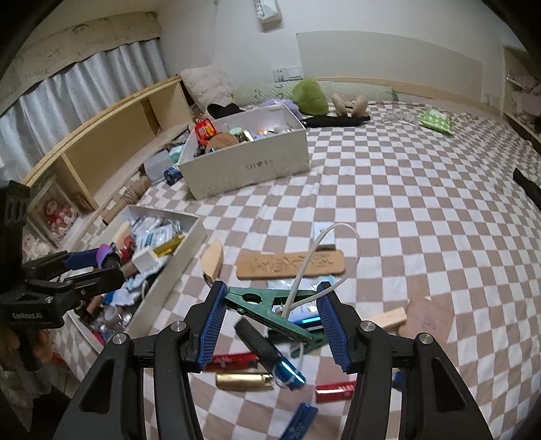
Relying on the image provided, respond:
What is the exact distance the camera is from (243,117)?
59.8 cm

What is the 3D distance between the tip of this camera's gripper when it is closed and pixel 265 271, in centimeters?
18.8

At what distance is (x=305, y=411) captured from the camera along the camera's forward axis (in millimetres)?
165

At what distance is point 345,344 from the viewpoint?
0.219 ft

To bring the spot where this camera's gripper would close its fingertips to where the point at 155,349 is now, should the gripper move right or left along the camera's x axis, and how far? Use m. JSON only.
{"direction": "left", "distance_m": 0.043}

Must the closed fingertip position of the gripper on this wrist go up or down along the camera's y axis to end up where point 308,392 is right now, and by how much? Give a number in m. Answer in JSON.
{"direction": "down", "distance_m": 0.149}

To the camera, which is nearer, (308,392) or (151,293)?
(308,392)

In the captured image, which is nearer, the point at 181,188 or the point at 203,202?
the point at 203,202

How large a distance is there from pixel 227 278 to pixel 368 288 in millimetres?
217

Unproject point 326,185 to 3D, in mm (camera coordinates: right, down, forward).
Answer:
(117, -103, 438)

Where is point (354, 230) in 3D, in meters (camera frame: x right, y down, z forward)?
(0.136, -0.004, 0.326)

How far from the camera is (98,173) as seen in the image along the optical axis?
0.680 metres

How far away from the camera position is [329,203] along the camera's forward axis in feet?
1.302

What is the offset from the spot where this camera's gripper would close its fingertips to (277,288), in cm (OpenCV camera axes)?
(0.6, 4.1, 15.8)

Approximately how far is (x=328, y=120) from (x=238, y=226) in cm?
53.9

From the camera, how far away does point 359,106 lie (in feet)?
2.029

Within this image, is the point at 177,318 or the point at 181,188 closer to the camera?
the point at 177,318

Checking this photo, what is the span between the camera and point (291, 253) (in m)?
0.329

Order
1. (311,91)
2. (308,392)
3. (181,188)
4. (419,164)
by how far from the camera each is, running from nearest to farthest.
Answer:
(308,392) → (419,164) → (181,188) → (311,91)

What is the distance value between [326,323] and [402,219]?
32.5cm

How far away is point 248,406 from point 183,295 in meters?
0.204

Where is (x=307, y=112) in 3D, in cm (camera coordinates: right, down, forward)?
(14.6, -49.7, 75.0)

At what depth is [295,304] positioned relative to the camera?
11.0 cm

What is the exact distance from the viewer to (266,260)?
33.0 cm

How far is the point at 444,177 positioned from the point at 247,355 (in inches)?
22.45

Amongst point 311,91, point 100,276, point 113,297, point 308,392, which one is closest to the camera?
point 100,276

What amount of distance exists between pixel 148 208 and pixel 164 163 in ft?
0.717
